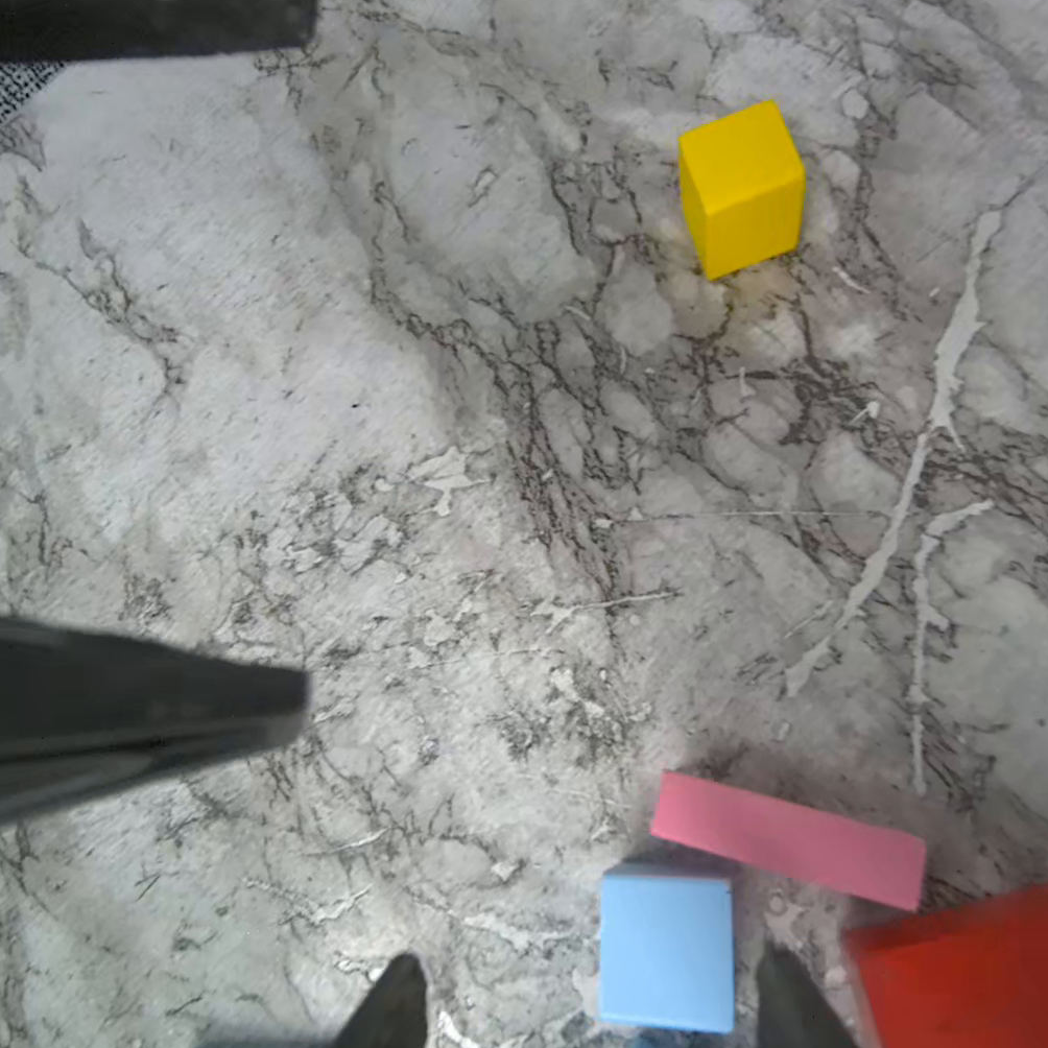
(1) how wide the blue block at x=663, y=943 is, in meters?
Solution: 0.030
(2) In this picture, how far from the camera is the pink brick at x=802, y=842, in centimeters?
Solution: 16.2
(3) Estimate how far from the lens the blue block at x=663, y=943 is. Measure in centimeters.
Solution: 16.1
